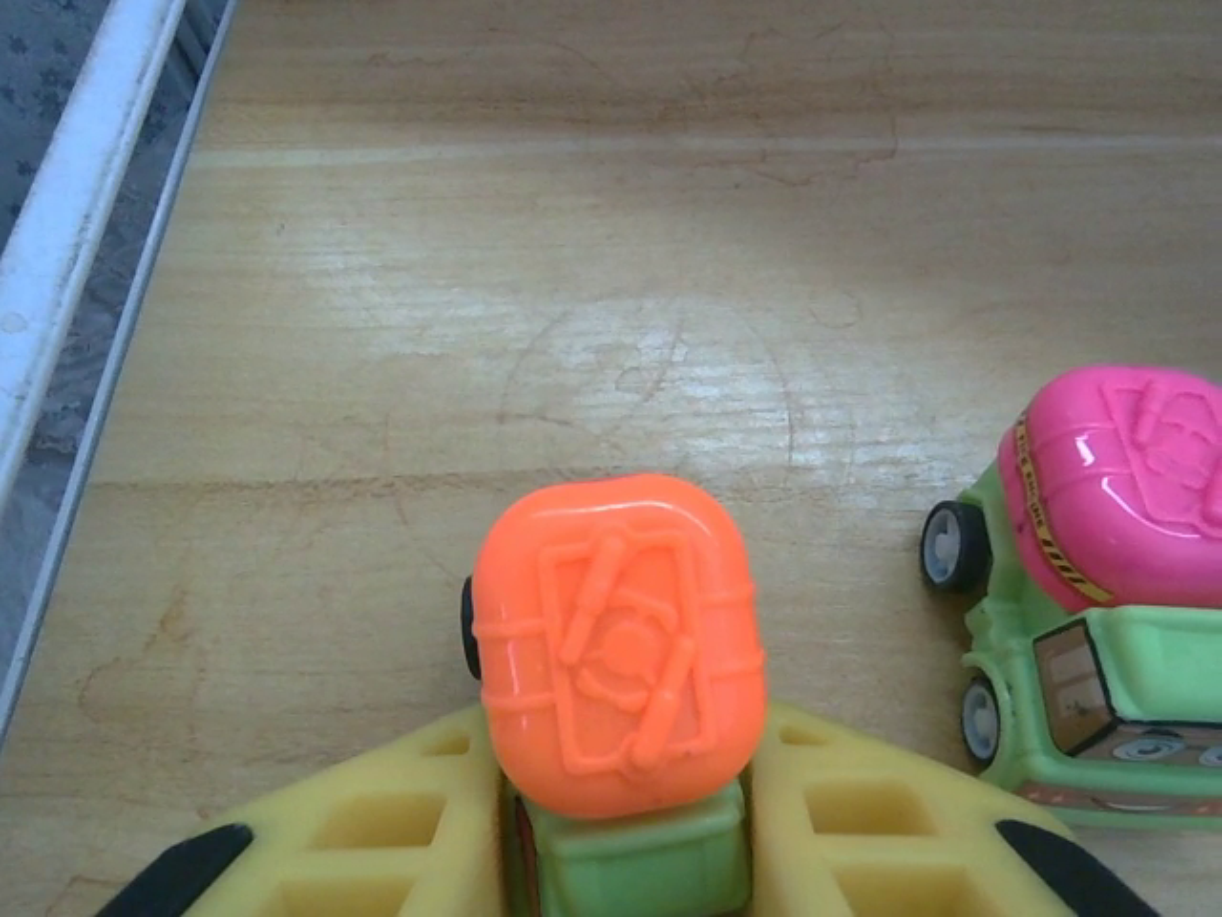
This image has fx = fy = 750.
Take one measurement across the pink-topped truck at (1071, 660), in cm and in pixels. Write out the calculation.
Actual size ≈ 5.4 cm
Endpoints: (1071, 371), (1071, 820)
Size in pixels = 820 − 371 = 449 px
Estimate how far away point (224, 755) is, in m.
0.099
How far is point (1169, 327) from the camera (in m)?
0.129
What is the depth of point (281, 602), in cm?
10.7
